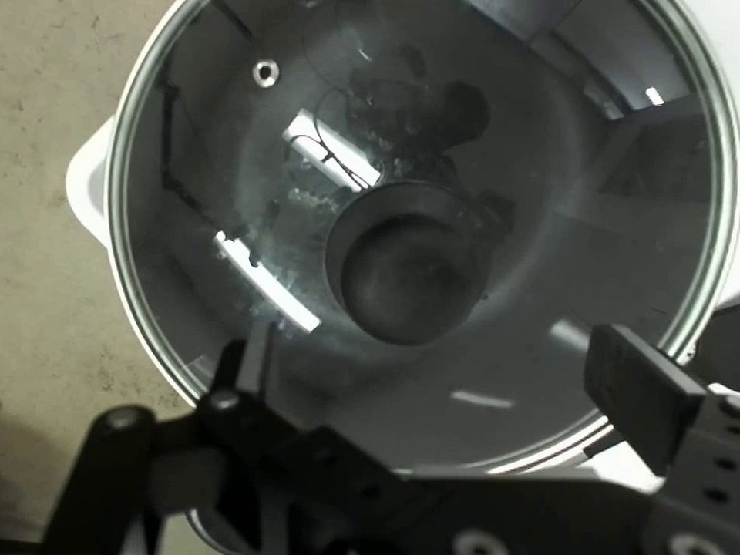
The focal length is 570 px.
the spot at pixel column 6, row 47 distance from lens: 115 centimetres
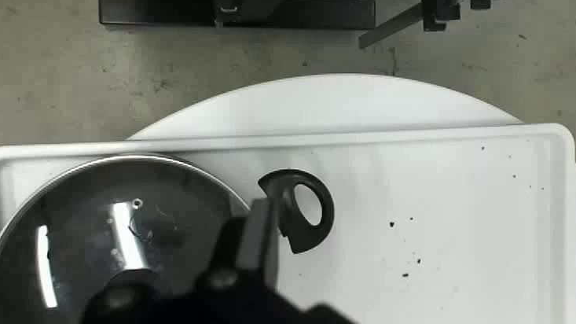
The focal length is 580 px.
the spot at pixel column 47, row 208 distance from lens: 55 centimetres
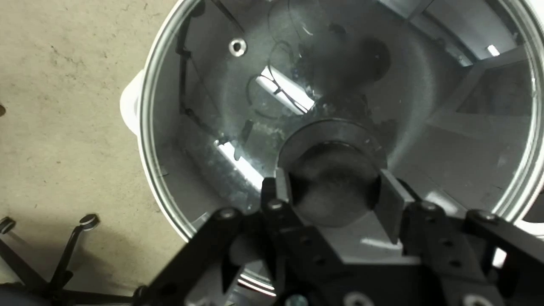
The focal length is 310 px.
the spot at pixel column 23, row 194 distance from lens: 149 centimetres
